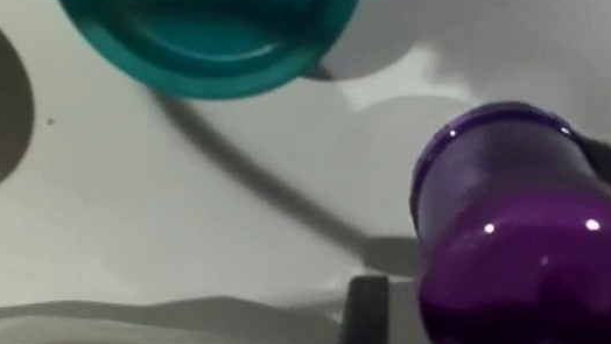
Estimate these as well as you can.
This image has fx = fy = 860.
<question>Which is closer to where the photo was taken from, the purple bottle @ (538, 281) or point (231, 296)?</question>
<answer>The purple bottle @ (538, 281)</answer>
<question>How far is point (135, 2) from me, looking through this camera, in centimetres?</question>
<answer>About 14.0 centimetres</answer>
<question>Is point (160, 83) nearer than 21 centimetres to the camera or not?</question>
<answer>Yes</answer>
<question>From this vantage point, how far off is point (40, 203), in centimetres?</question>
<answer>About 21.6 centimetres</answer>
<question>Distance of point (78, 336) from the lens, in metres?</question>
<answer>About 0.223 metres</answer>
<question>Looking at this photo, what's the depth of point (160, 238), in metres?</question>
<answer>About 0.216 metres</answer>
